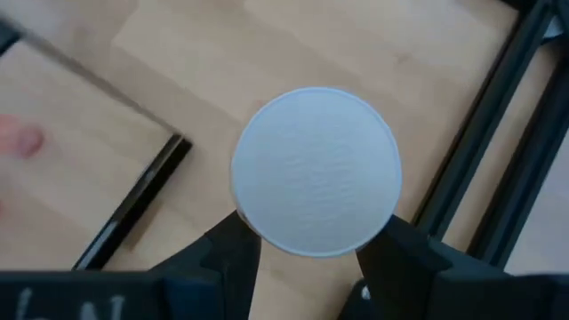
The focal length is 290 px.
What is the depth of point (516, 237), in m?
0.236
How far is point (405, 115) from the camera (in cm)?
26.4
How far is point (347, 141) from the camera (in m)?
0.076
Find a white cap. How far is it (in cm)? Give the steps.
Position in the image: (316, 164)
Endpoints: (316, 87), (316, 256)
Span in pixels = 256 - 87 = 169 px
Actual span ≈ 4.4 cm
Distance = focal length * actual span / span in pixels = 290 * 4.4 / 169 = 7.6 cm
